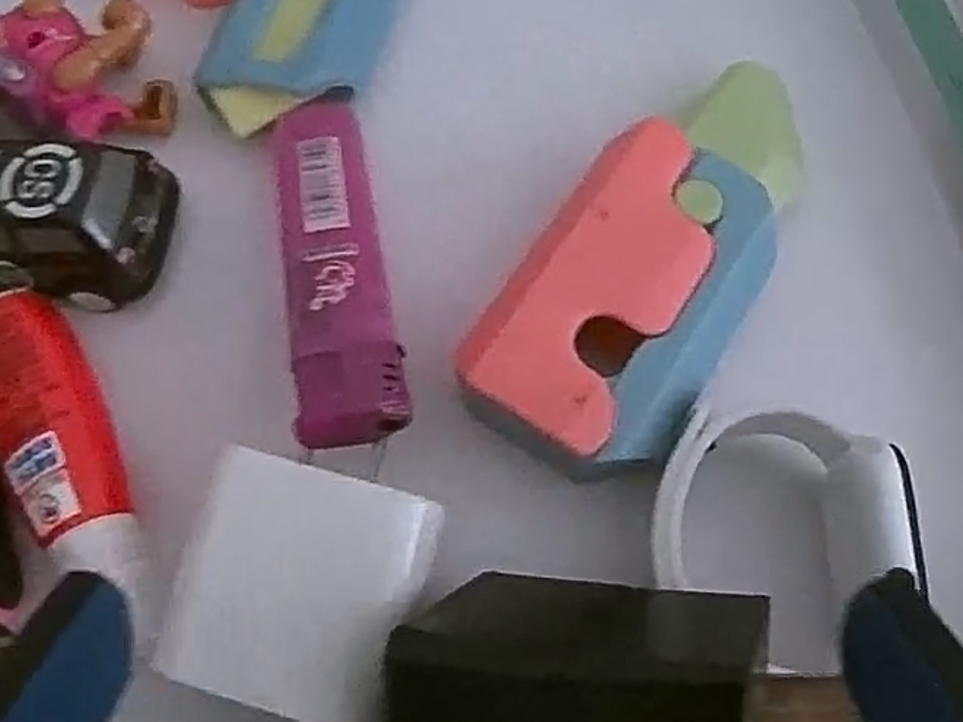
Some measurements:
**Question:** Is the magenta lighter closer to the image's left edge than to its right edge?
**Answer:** yes

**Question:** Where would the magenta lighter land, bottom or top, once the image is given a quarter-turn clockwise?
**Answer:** top

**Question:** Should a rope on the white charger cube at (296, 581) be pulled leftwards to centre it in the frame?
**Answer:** no

